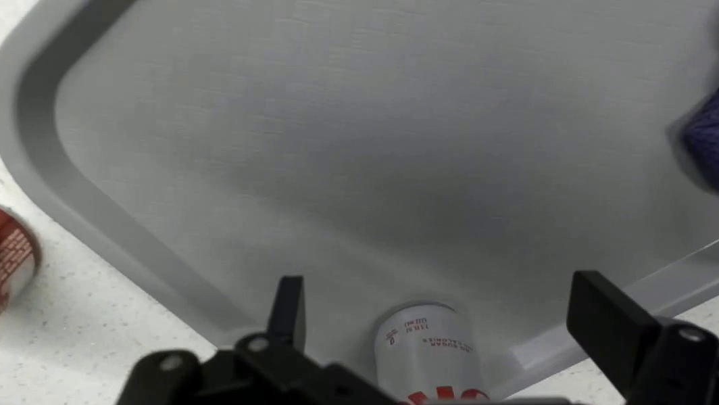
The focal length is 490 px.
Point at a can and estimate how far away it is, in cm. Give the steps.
Pixel: (428, 364)
Edges: (376, 360), (475, 348)
Apparent size = √((475 − 376)² + (360 − 348)²) = 100 px
Real size ≈ 5.3 cm
Distance from the camera = focal length × real size / apparent size = 490 × 5.3 / 100 = 26.0 cm
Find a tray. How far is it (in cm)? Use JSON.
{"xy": [407, 149], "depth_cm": 23.1}
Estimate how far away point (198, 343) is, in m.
0.296
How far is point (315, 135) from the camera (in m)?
0.226
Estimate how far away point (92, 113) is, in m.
0.219
